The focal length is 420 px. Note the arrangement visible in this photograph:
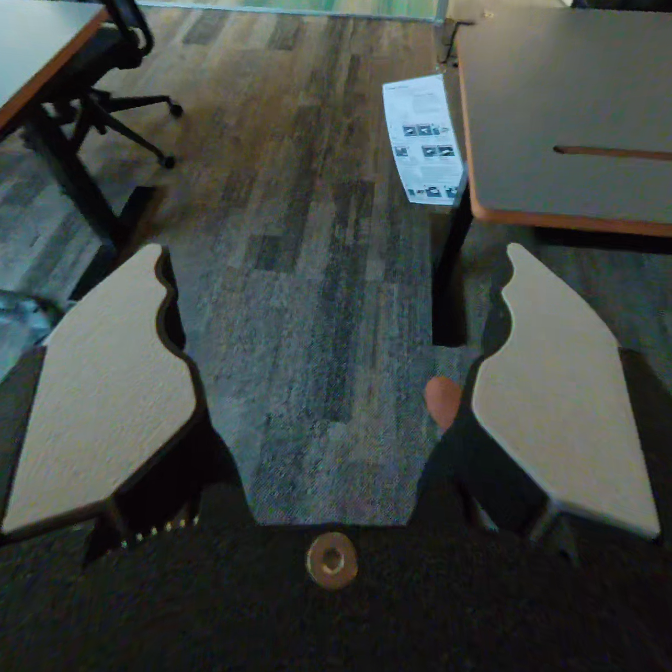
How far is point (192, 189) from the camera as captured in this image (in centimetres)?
168.0

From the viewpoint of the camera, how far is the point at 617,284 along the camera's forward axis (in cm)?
147.5

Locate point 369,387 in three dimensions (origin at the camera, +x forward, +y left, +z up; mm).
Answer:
(1314, -104, -141)

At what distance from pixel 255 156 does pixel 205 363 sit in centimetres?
97.6

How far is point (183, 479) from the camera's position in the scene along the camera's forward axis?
0.07m

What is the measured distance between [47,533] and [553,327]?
0.09 m

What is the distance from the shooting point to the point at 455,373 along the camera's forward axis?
133.4 centimetres

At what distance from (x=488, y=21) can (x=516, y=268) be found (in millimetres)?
1207

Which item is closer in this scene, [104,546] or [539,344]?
[104,546]

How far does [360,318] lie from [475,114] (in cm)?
75.9

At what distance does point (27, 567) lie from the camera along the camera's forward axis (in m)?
0.06

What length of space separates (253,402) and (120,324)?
1236 millimetres

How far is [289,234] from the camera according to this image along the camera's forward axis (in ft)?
5.17

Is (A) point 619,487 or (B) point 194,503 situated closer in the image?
(A) point 619,487

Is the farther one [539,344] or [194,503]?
[194,503]

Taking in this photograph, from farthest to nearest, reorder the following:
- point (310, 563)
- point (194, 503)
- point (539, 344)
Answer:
point (194, 503) → point (539, 344) → point (310, 563)

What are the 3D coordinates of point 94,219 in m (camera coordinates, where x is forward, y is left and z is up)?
(1.371, 0.809, 0.398)

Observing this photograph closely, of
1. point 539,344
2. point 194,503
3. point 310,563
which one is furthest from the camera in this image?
point 194,503

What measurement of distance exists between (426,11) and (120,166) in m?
2.10

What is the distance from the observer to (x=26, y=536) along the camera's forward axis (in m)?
0.06

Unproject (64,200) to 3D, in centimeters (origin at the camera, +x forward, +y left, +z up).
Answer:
(164.9, 110.4, 56.3)

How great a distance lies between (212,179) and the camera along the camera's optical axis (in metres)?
1.70

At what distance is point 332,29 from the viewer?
2.27 m
